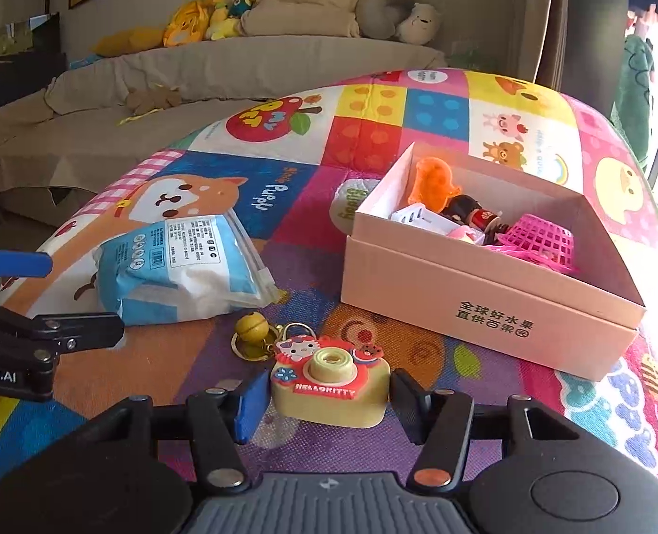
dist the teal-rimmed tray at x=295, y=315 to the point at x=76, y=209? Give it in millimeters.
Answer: Can't see any teal-rimmed tray
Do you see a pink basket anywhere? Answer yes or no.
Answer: Yes
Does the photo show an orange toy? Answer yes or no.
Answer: Yes
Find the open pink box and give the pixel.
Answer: x=489, y=298
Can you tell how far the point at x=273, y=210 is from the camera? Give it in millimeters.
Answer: 342
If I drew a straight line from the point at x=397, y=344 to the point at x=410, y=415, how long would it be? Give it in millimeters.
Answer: 113
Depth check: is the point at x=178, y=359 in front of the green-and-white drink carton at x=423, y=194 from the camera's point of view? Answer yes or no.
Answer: Not in frame
